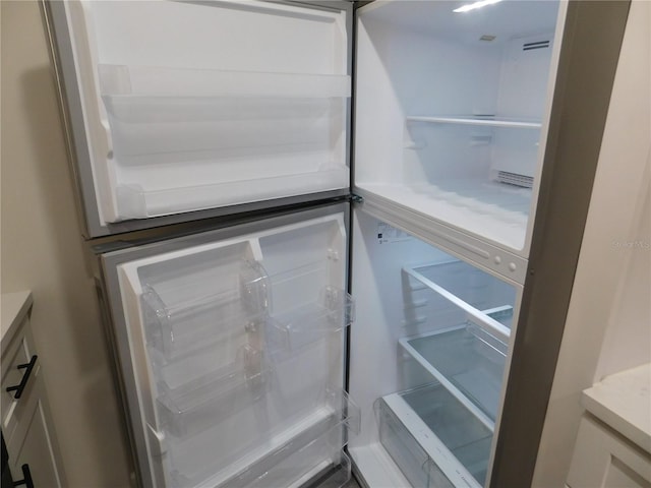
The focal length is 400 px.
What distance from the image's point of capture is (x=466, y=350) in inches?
62.6

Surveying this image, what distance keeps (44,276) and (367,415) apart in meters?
1.21

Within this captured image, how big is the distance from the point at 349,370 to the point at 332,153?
76 cm

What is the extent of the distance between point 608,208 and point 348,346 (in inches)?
34.8

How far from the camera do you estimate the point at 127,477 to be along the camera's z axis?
1.37m

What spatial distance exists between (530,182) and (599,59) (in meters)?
0.75

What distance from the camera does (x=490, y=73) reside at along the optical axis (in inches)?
53.4

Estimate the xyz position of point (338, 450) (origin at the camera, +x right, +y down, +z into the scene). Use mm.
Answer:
(44, 721, 1376)

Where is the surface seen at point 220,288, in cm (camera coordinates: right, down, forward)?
(-27, 11, 101)

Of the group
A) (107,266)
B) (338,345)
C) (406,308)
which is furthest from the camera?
(406,308)

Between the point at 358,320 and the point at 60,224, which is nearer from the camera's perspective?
the point at 60,224

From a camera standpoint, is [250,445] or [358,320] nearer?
[250,445]

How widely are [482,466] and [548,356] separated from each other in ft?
2.86

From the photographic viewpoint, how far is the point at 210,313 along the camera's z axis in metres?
1.00

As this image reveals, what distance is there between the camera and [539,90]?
4.05ft

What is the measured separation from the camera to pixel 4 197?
40.4 inches

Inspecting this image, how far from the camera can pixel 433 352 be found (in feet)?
5.19

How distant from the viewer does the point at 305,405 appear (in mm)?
1292

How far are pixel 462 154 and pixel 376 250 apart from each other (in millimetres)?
467

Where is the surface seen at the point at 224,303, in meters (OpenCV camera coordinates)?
(-0.26, 0.15, 1.01)

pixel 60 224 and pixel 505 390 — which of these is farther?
pixel 60 224

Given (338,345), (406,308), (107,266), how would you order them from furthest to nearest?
1. (406,308)
2. (338,345)
3. (107,266)

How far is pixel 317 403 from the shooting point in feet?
4.35
